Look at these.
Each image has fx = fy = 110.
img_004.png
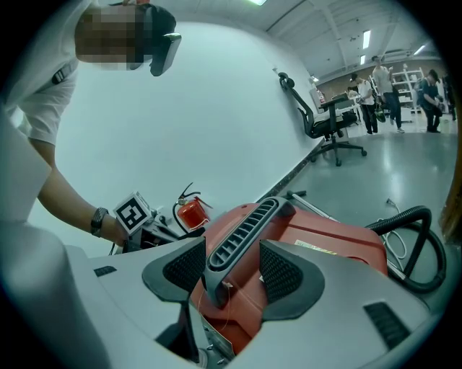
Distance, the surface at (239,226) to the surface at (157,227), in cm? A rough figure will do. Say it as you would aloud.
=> twenty-five centimetres
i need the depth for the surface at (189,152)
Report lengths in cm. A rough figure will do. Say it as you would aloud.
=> sixty-one centimetres
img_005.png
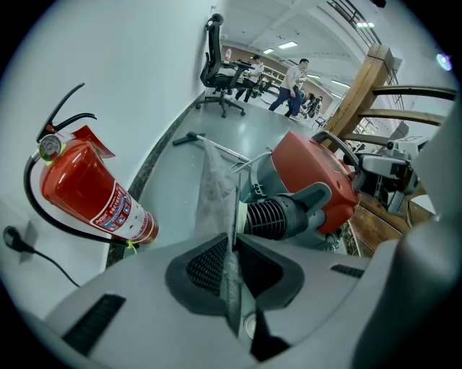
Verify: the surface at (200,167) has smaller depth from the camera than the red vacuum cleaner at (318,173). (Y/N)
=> N
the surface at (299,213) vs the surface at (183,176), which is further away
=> the surface at (183,176)
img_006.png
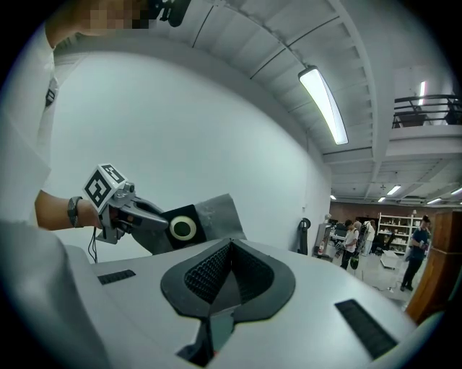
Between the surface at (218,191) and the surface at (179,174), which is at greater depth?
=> the surface at (218,191)
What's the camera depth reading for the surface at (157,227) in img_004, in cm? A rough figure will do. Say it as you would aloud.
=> twenty-four centimetres
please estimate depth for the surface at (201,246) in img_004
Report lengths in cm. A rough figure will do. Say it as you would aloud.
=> nine centimetres
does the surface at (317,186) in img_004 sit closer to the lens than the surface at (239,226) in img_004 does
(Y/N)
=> N
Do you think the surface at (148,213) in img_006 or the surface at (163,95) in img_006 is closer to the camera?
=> the surface at (148,213) in img_006
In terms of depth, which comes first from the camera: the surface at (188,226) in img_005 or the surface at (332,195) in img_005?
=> the surface at (332,195) in img_005
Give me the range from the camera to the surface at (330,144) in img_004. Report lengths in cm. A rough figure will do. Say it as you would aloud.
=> one hundred seven centimetres
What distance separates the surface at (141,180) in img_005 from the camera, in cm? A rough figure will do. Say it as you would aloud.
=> forty-five centimetres
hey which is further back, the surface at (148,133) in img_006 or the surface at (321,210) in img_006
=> the surface at (321,210) in img_006
